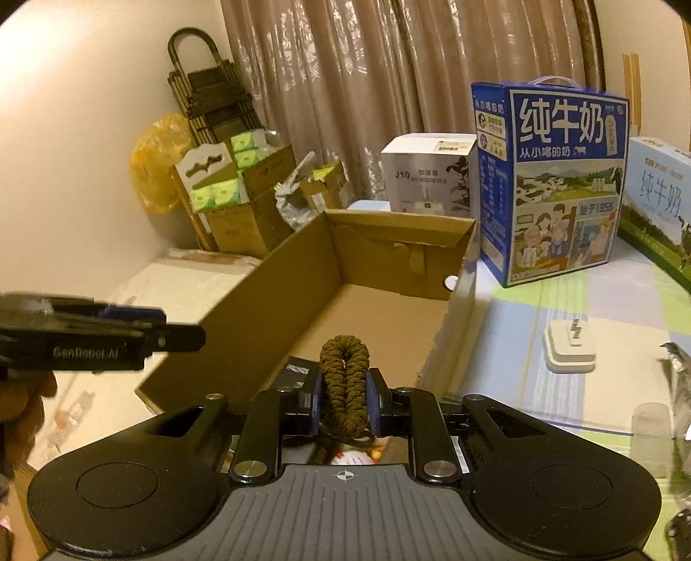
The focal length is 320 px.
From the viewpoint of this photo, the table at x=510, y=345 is 35.3 centimetres away.
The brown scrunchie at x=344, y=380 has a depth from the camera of 13.4 centimetres.
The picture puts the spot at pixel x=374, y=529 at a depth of 4.2 centimetres.
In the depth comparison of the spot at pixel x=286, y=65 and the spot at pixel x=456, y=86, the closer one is the spot at pixel x=456, y=86.
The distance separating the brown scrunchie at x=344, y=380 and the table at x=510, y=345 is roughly 29.7 centimetres.
